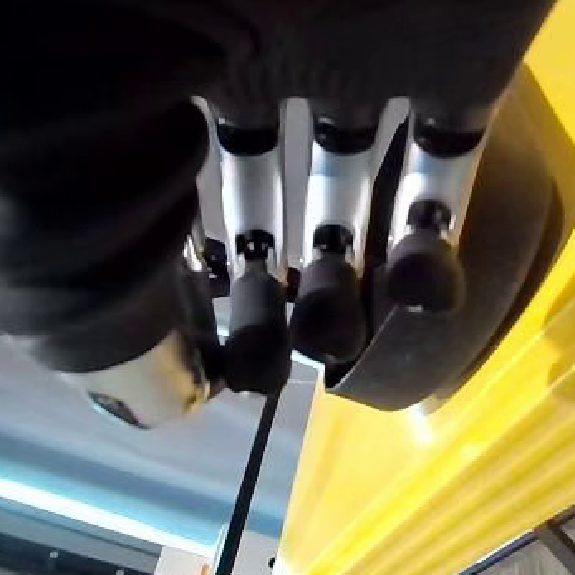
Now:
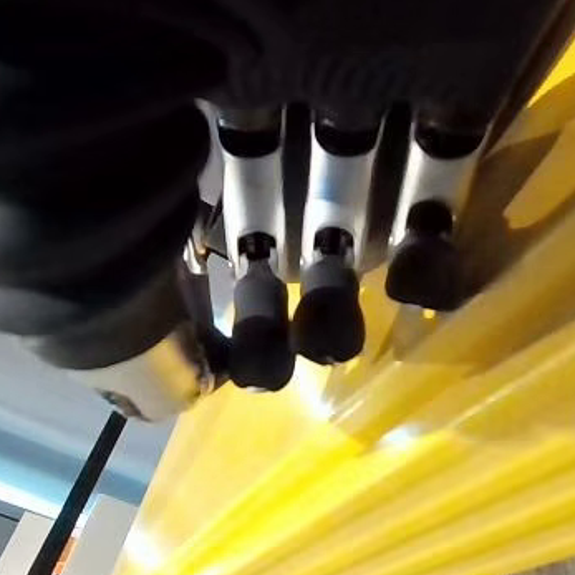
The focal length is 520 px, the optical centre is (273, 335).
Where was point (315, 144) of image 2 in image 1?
on the gripper
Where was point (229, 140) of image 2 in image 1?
on the gripper
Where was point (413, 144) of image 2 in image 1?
on the gripper
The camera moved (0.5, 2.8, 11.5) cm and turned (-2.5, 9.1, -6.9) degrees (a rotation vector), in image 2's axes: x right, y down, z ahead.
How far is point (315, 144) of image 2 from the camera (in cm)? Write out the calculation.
Same point in image 1: it moves with the camera, so can't triangulate
Depth by eye ≈ 9.2 cm
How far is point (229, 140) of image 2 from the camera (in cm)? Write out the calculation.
Same point in image 1: it moves with the camera, so can't triangulate
Depth by eye ≈ 9.1 cm
